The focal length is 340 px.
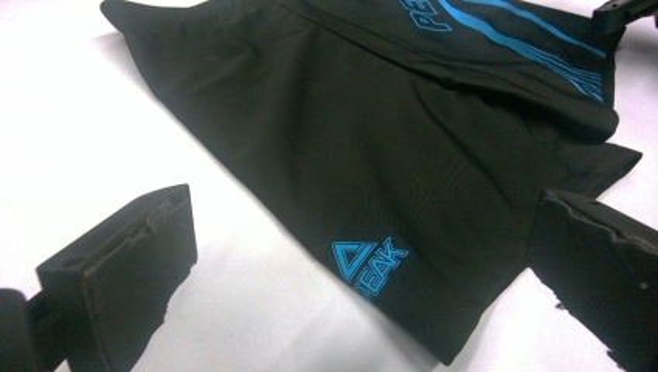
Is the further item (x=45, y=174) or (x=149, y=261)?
(x=45, y=174)

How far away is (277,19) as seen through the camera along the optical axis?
0.969 feet

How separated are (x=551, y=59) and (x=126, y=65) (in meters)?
0.349

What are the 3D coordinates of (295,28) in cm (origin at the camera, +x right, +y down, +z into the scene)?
(-2.9, -13.5, 28.8)

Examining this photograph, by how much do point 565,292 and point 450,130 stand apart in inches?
6.48

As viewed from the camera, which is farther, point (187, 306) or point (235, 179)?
point (235, 179)

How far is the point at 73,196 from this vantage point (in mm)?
170

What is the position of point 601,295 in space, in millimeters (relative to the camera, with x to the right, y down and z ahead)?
(55, 22, 67)

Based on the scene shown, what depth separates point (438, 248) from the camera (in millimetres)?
167

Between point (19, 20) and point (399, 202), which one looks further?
point (19, 20)

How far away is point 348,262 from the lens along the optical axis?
0.523 ft

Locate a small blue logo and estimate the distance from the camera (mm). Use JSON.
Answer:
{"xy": [370, 264], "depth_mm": 158}

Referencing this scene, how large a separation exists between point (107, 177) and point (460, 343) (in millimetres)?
190

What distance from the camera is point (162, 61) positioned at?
0.240 m

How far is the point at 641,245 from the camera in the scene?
0.198 feet

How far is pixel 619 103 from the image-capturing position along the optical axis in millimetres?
278

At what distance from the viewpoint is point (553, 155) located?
8.76 inches

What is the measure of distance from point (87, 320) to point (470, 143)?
218 millimetres
